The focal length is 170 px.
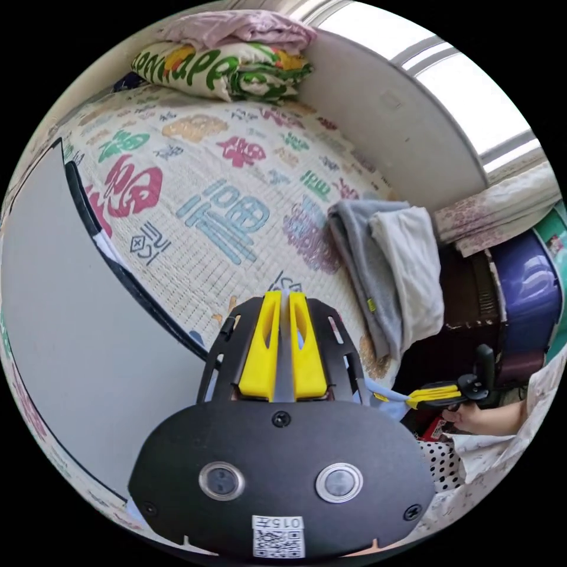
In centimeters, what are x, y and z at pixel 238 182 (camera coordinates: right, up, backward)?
(-11.9, 26.0, -34.5)

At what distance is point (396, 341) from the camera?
17.38 inches

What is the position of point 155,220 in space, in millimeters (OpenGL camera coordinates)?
(-255, 132, -240)

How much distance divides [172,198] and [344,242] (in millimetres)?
429

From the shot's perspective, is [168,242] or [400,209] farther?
[400,209]

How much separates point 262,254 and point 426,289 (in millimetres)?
522

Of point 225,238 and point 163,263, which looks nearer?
point 163,263

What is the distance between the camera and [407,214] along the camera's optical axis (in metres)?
0.431

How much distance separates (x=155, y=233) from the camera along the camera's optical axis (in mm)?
239

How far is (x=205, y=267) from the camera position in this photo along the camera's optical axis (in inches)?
11.05

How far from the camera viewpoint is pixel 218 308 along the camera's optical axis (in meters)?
0.282

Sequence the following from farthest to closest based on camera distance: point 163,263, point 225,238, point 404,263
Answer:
point 404,263
point 225,238
point 163,263

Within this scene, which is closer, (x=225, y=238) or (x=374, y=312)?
(x=225, y=238)

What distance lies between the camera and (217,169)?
1.056ft

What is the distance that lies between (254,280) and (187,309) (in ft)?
0.454

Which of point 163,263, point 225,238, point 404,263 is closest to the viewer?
point 163,263

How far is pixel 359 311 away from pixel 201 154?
61.9 cm

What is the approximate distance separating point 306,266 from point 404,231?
1.137 feet

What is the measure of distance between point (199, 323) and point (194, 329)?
0.047 ft

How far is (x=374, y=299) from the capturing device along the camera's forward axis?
16.67 inches

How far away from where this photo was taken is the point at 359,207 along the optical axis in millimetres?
392

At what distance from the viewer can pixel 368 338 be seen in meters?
0.466

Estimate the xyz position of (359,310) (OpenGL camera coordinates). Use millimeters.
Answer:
(212, -64, -459)
